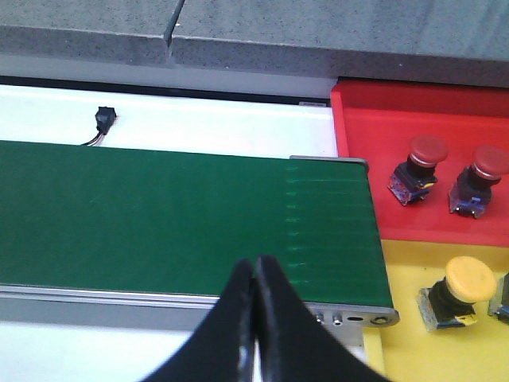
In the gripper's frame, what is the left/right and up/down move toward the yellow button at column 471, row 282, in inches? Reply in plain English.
To line the gripper up with the yellow button at column 471, row 282 in its own frame, it should move 6.4 in to the right and 4.2 in down.
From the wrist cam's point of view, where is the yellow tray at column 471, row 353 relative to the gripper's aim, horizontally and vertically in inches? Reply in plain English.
Shift 7.2 in to the right and 7.3 in down.
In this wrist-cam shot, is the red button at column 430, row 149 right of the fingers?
Yes.
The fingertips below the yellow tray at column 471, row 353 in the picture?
No.
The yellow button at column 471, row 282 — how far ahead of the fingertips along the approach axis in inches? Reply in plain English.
Approximately 6.2 in.
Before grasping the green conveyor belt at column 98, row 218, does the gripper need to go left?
Yes.
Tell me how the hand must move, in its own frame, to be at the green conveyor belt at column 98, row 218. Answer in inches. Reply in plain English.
Using the gripper's own axes, the move from the fingertips to the green conveyor belt at column 98, row 218 is 5.3 in to the left, 3.0 in down and 8.1 in forward.
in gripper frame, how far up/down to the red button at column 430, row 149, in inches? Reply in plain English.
The gripper's vertical error to the red button at column 430, row 149, expressed in its own frame, is 1.4 in down.
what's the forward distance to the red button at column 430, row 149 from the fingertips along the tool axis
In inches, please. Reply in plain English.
Approx. 11.1 in.
